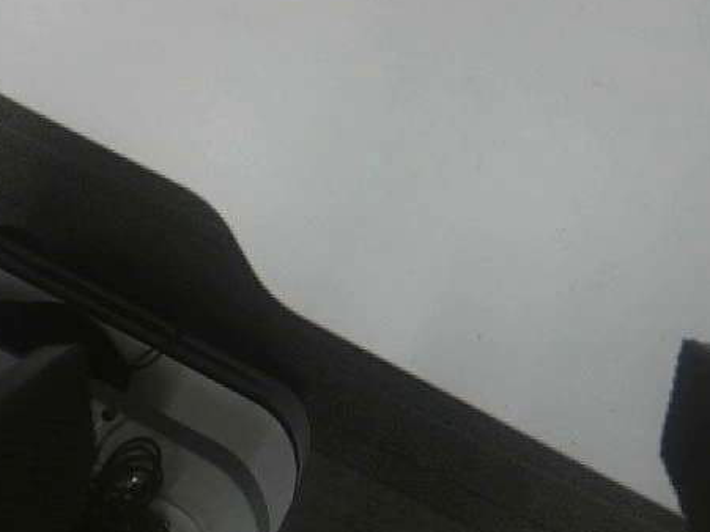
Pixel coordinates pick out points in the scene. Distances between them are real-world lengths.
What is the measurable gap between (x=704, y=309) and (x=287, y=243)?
16.7 centimetres

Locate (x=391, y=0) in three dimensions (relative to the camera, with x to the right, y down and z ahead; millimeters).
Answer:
(15, -109, 315)

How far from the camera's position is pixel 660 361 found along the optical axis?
0.310m

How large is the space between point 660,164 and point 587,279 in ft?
0.179

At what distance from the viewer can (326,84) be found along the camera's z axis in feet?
1.041

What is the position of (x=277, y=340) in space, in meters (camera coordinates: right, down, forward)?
(-0.107, 0.104, 1.114)

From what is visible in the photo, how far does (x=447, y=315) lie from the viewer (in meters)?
0.315

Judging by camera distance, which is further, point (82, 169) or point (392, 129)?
point (82, 169)

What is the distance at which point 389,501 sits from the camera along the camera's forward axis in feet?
3.683

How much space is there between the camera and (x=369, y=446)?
111.7 cm

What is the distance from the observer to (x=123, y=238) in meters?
1.121

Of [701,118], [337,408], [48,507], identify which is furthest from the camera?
[337,408]

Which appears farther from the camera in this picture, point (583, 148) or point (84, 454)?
point (583, 148)

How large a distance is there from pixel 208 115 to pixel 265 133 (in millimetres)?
24

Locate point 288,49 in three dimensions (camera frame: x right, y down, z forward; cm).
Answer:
(-2.7, -8.9, 31.8)

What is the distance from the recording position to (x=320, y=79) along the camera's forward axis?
31.7cm

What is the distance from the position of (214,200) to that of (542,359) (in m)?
0.146

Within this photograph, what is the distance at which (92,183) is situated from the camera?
1.122m

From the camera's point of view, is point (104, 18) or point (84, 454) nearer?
point (84, 454)

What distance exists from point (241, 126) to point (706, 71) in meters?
0.189

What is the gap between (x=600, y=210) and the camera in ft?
1.020

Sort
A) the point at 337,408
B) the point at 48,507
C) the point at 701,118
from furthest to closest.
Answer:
the point at 337,408, the point at 701,118, the point at 48,507

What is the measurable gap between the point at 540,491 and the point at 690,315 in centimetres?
85.9
